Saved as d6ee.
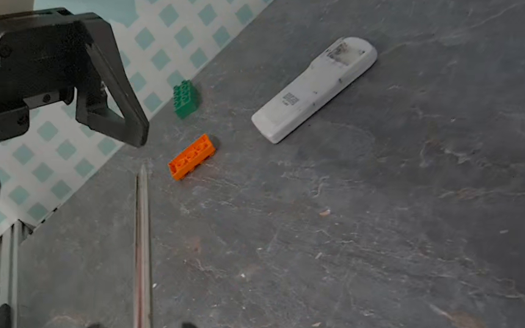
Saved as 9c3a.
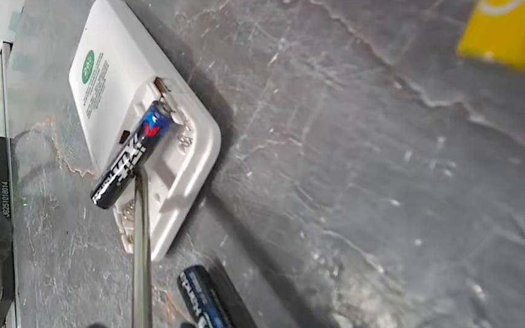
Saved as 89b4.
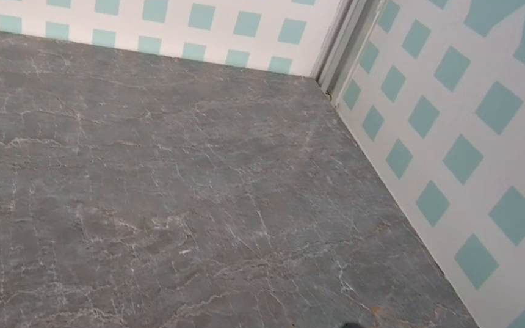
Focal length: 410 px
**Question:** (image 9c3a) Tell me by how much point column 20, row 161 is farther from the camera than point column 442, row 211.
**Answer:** 24.9 centimeters

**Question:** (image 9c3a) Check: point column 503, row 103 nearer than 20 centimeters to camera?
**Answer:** Yes

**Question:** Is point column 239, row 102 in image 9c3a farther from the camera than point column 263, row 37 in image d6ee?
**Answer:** No

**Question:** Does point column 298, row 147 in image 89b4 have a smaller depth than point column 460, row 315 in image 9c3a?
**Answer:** No

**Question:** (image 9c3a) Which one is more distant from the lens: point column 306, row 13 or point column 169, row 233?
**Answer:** Point column 169, row 233

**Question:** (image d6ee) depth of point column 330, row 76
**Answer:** 48.6 centimeters

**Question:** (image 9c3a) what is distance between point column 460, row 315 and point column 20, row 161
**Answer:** 35.5 centimeters

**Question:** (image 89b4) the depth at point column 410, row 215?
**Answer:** 46.7 centimeters

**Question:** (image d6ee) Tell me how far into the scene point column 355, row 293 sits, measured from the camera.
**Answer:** 34.3 centimeters

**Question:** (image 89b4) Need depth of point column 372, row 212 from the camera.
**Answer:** 38.3 centimeters

